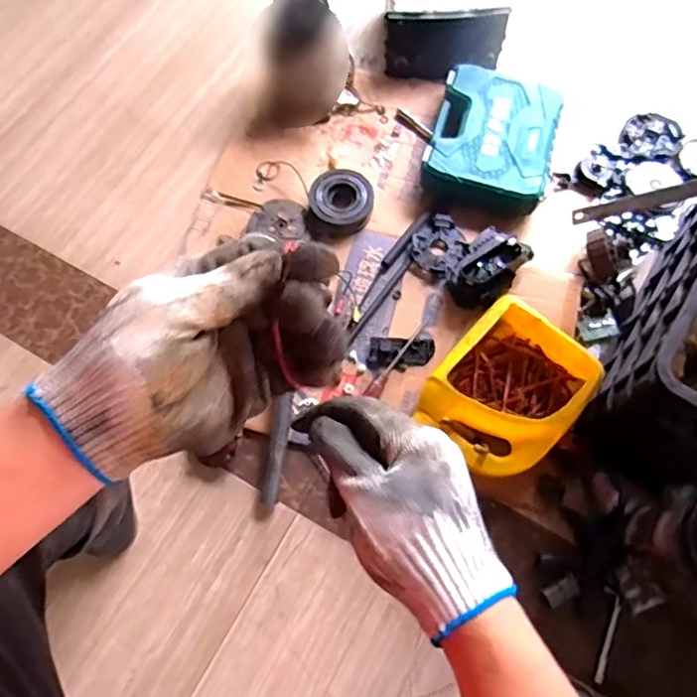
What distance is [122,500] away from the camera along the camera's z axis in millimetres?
758

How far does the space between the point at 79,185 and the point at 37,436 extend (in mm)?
872

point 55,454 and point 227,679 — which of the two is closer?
point 55,454

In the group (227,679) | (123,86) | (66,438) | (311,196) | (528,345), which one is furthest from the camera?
(123,86)

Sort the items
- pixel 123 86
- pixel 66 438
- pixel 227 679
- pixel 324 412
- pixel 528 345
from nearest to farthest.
pixel 66 438, pixel 324 412, pixel 227 679, pixel 528 345, pixel 123 86

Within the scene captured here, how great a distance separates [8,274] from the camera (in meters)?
0.946

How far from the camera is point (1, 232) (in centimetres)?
97.5

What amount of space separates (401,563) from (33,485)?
0.600 feet

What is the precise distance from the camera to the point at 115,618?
0.766 meters

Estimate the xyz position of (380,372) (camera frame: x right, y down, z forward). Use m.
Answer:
(0.048, 0.036, 0.865)

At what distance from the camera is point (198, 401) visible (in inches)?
11.58

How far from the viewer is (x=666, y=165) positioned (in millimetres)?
977

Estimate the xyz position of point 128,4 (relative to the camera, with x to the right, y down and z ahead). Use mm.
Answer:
(-459, -717, 1207)

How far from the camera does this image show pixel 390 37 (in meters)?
1.011

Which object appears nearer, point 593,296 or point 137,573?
point 137,573

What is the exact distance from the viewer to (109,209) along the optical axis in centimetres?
98.0

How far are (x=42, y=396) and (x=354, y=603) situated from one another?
616 mm

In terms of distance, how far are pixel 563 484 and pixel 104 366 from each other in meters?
0.713

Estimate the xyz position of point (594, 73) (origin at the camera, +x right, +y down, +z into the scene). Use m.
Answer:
(0.460, -0.514, 1.083)

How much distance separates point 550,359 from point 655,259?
257 millimetres

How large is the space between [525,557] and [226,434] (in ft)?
2.014

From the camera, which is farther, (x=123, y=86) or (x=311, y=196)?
(x=123, y=86)

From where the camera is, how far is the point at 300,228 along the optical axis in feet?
3.136
